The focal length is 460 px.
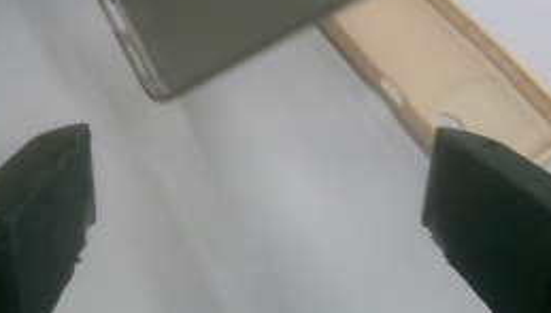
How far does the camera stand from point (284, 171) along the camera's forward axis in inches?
8.49

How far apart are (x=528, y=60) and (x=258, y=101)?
174 millimetres

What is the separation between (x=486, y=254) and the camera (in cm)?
8.5

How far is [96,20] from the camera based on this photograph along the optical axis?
22.8cm

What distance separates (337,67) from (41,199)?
0.666 feet

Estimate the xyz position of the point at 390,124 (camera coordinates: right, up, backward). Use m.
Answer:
(0.057, 0.017, -0.244)

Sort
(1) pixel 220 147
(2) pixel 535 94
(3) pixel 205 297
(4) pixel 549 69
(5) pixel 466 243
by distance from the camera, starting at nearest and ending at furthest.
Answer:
(5) pixel 466 243, (3) pixel 205 297, (1) pixel 220 147, (2) pixel 535 94, (4) pixel 549 69

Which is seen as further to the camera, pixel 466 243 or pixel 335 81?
pixel 335 81

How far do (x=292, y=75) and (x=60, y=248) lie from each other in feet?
0.589

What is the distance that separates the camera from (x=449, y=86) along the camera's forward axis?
26.5cm

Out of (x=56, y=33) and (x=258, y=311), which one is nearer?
(x=258, y=311)

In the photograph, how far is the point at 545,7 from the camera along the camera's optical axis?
0.322 meters

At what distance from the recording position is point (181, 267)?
185mm

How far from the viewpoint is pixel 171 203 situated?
0.196 metres

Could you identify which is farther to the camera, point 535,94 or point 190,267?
point 535,94

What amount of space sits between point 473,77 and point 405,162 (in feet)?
0.254

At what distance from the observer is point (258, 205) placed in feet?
0.672

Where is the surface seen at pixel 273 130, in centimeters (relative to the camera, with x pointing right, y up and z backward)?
(-0.2, 1.3, -22.4)

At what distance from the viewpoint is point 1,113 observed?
0.631 feet

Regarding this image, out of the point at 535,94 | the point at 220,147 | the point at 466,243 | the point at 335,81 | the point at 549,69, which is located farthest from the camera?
the point at 549,69

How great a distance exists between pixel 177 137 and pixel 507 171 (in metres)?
0.153

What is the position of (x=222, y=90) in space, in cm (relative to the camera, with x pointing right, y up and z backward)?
(-2.7, 3.3, -22.8)

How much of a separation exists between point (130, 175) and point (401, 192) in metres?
0.124
